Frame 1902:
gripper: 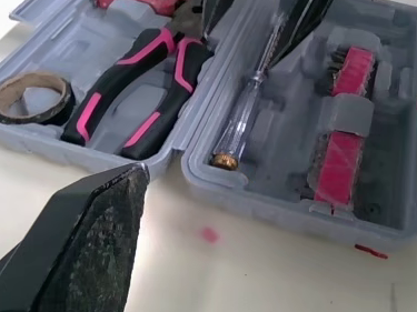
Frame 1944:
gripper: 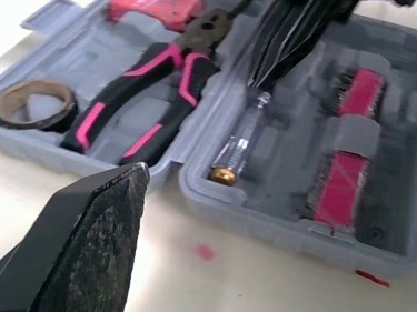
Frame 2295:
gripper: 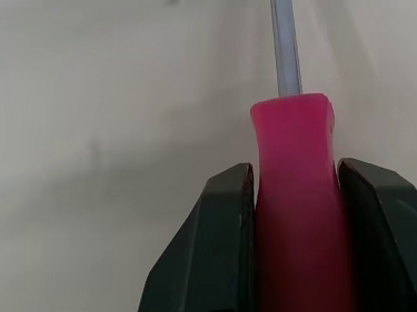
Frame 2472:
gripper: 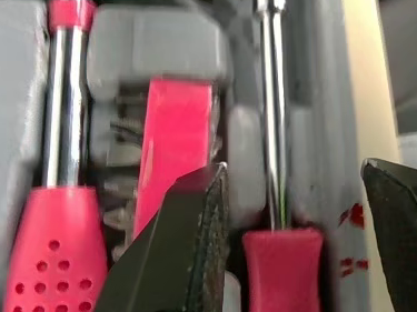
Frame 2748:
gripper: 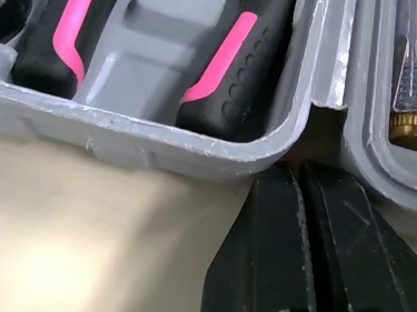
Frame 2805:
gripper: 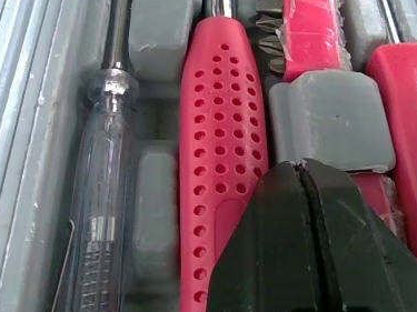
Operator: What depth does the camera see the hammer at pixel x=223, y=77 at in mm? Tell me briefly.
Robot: Somewhere near 110mm.
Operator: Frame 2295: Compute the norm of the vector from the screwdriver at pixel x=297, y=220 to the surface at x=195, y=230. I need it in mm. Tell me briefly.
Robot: Close to 21mm.
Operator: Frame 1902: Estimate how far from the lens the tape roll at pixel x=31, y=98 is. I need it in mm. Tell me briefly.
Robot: It's about 249mm away.
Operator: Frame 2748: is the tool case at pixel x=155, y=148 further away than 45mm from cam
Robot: Yep
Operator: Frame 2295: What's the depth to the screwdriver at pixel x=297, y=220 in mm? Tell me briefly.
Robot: Maybe 80mm.
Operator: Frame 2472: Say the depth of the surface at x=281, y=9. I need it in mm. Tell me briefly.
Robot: 118mm from the camera.
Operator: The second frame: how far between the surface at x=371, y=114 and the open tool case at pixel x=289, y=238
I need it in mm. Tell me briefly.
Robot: Roughly 98mm.
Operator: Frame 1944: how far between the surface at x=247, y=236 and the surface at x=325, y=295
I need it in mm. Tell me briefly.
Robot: They're about 44mm apart.
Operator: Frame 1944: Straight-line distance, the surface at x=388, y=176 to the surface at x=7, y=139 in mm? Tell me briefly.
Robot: ~198mm
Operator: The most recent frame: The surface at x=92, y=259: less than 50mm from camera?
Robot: Nope
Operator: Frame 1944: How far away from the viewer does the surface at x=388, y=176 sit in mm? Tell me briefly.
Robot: Roughly 222mm from the viewpoint.
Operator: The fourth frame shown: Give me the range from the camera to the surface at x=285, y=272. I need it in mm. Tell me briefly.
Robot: Roughly 101mm.
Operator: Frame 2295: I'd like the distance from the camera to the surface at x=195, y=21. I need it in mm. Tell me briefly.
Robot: 125mm.
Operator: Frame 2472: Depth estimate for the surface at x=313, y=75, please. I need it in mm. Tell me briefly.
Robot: I'd say 117mm.
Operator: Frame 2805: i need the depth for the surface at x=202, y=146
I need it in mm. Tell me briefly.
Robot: Estimated at 102mm.
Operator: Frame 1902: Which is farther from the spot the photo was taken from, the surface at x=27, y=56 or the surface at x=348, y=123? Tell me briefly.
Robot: The surface at x=27, y=56 is farther.
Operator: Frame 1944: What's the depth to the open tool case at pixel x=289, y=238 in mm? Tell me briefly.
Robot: 192mm.
